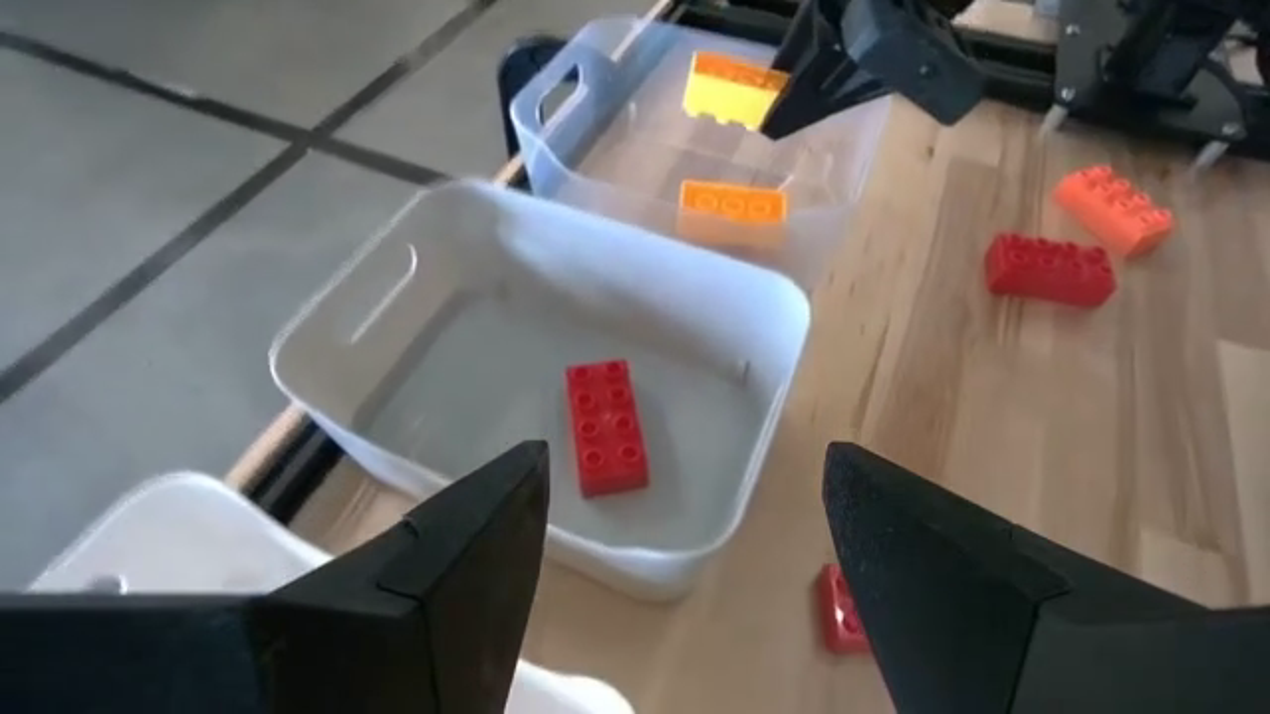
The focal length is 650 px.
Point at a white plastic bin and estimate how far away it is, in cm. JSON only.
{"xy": [620, 145], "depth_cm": 45.5}
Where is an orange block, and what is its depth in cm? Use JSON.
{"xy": [1114, 209], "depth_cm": 39.6}
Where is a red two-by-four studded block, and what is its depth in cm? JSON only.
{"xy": [836, 625], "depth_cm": 25.5}
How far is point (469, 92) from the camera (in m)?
2.01
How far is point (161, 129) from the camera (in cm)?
188.0
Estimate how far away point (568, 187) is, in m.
0.35
